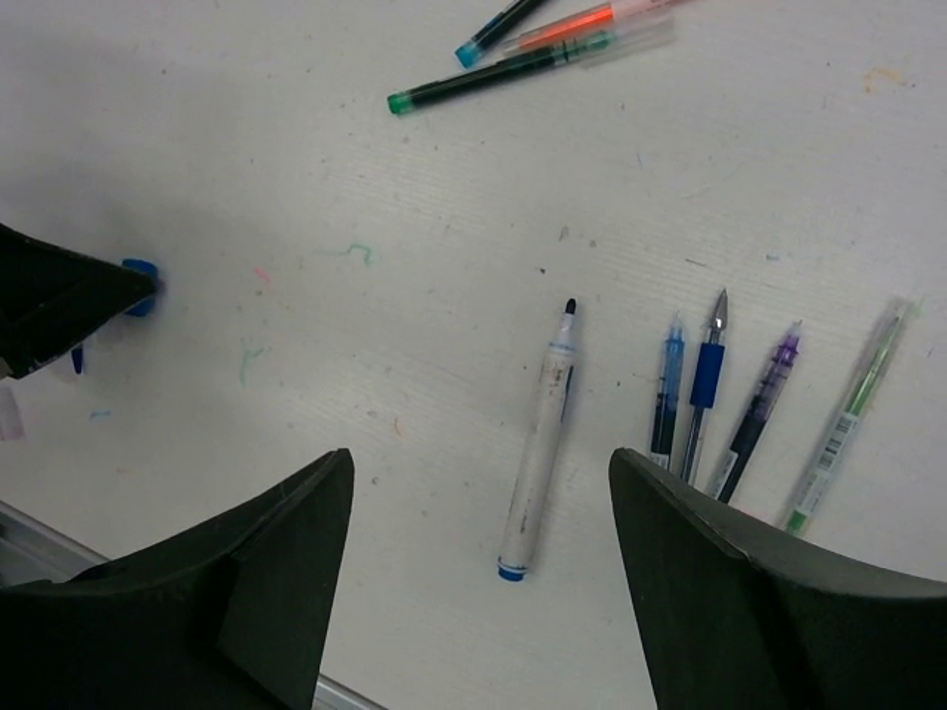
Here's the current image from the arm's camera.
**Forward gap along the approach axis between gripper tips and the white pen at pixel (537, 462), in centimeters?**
6.5 centimeters

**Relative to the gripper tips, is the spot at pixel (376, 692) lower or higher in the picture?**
lower

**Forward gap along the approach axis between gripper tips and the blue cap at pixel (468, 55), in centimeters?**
21.7 centimeters

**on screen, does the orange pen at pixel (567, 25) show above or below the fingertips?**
above

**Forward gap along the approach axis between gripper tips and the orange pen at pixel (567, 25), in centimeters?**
21.7 centimeters

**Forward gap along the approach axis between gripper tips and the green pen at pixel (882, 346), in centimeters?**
8.3 centimeters

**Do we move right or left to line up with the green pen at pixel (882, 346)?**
right

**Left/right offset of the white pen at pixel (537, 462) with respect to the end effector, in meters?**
right: 0.027 meters

